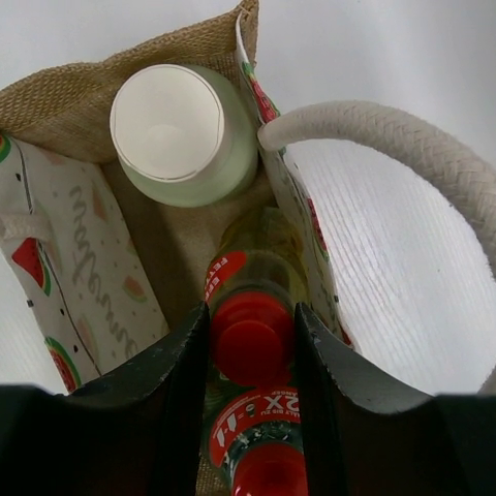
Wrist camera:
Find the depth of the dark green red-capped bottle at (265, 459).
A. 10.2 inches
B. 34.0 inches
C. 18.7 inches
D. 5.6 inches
D. 5.6 inches
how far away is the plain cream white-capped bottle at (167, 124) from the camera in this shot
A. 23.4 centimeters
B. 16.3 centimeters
B. 16.3 centimeters
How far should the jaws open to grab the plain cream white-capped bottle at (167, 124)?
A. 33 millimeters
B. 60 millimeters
B. 60 millimeters
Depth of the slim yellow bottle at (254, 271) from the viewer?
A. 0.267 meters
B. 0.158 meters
B. 0.158 meters
